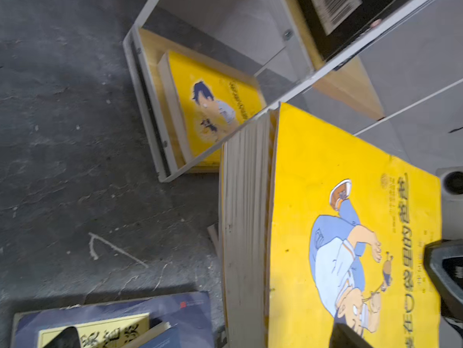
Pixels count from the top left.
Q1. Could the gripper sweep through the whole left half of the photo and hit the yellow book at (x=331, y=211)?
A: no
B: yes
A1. A

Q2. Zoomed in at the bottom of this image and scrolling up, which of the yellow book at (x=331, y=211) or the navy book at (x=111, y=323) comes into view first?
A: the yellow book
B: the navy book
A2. B

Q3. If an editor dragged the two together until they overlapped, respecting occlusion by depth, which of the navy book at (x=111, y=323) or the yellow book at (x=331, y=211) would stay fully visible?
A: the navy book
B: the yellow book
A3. B

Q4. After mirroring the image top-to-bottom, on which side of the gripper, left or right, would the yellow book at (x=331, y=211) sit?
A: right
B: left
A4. A

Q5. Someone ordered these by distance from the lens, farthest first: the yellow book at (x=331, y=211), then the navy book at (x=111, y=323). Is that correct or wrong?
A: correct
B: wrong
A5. B

